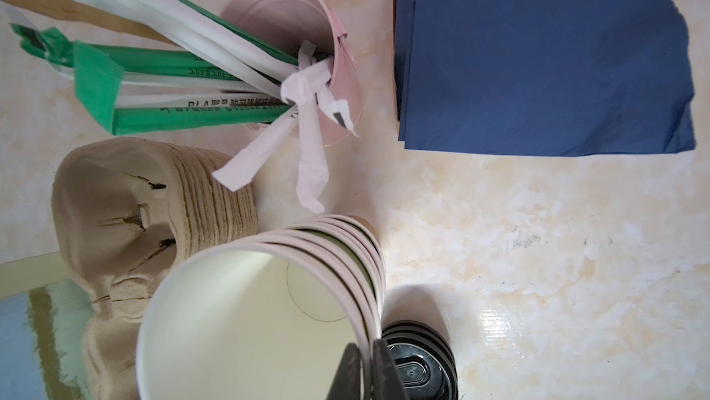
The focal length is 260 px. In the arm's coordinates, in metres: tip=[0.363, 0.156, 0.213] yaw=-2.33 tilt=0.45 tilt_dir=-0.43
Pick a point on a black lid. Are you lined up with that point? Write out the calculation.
Black lid: pixel (418, 347)
Spot straight below the gripper: (396, 248)
Offset right in the picture ≈ 0.025 m
Offset up in the picture ≈ -0.081 m
Picture right, in the arm's axes = (cos(yaw), sin(yaw)) = (cos(-2.33), sin(-2.33)) = (-0.688, -0.725)
Picture up, in the arm's axes = (-sin(yaw), cos(yaw)) = (0.725, -0.688)
Move = offset right * picture right + offset up * picture up = 0.025 * (-0.688, -0.725) + (-0.081) * (0.725, -0.688) = (-0.076, 0.038) m
Target = tip + move = (0.363, 0.156) + (-0.076, 0.038) = (0.287, 0.194) m
Length of the move = sqrt((-0.076)^2 + 0.038^2) = 0.085 m
Lined up (within 0.02 m)? 0.085 >= 0.02, so no
